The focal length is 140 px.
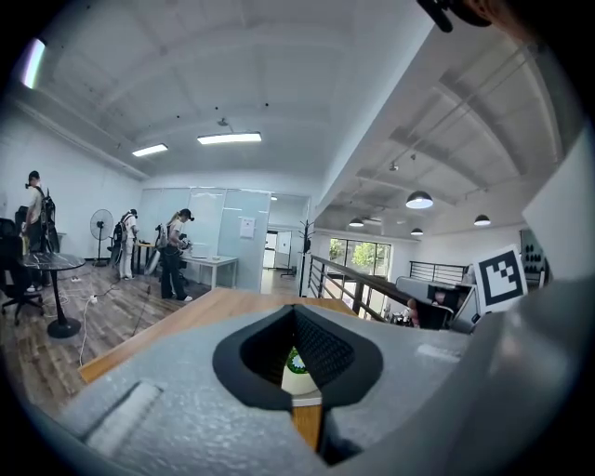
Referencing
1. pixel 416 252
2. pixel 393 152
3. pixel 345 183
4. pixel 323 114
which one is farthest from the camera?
pixel 416 252

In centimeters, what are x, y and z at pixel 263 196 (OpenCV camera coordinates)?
(-77.2, -98.2, 332.1)

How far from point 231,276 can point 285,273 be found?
289.9cm

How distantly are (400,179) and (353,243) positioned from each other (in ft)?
11.752

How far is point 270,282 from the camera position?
4.509 metres

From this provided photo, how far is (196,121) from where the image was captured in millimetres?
2310

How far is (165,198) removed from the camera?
10.612 ft

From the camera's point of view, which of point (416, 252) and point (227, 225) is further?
point (416, 252)

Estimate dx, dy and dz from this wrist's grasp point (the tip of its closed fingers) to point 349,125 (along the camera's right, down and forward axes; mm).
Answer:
(671, -1453, 1330)

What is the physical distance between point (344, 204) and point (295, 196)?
11.776 ft

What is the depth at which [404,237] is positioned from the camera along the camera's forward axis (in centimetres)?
573.8

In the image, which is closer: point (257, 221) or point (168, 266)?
point (168, 266)

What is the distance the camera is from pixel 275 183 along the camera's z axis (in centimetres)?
335.2

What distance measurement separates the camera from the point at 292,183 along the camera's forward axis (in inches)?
132.57

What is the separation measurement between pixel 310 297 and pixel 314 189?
287.6 centimetres

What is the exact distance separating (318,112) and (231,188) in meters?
2.638

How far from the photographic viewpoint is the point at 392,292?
67.0 centimetres

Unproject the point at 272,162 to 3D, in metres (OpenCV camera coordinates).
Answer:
(-0.580, -1.941, 3.385)

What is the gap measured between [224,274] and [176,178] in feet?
10.563

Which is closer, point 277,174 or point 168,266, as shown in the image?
point 168,266

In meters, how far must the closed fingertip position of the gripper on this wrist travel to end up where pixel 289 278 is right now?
5.364

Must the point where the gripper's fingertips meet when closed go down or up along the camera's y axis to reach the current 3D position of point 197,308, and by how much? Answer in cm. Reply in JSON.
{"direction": "down", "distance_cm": 35.4}

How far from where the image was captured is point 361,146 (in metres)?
1.167

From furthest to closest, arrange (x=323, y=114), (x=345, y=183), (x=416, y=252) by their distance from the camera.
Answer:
(x=416, y=252) > (x=323, y=114) > (x=345, y=183)

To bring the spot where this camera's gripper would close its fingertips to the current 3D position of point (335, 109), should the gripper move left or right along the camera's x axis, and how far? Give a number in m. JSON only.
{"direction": "right", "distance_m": 0.737}

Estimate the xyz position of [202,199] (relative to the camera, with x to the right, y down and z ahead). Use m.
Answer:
(-2.460, -0.990, 3.271)

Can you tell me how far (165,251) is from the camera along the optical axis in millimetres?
1957
